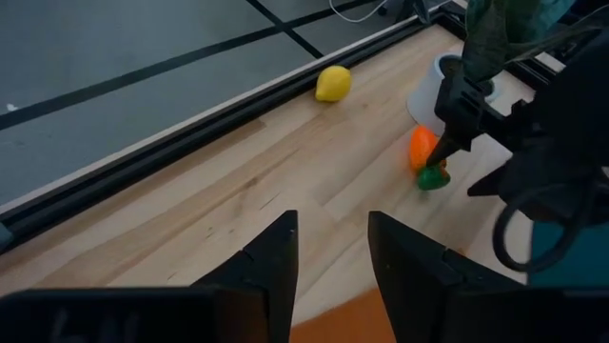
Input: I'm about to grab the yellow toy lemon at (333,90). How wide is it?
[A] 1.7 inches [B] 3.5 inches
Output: A
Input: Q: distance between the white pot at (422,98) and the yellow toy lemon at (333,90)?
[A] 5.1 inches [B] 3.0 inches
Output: A
